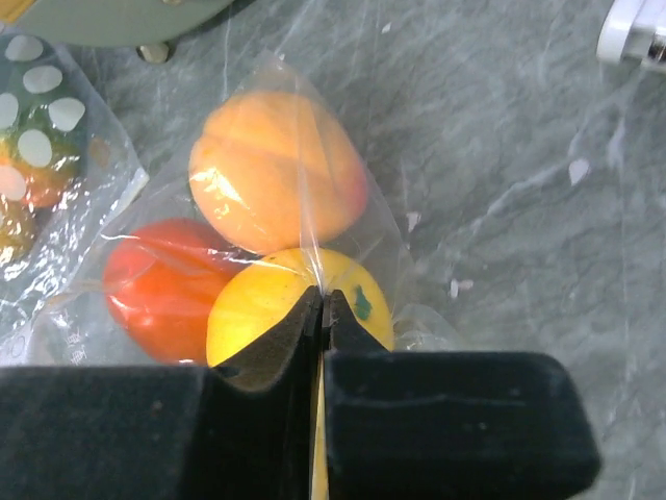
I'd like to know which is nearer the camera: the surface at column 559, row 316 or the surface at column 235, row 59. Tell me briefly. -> The surface at column 559, row 316, it seems.
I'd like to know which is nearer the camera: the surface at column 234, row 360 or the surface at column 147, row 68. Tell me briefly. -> The surface at column 234, row 360, it seems.
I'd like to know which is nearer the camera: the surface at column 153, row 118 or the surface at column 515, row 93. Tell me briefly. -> The surface at column 515, row 93, it seems.
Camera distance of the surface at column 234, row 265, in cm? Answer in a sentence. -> It's 19 cm away.
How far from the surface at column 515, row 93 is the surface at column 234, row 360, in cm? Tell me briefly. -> Just about 18 cm.
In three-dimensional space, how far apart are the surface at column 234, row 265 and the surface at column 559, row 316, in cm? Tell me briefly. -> About 14 cm.
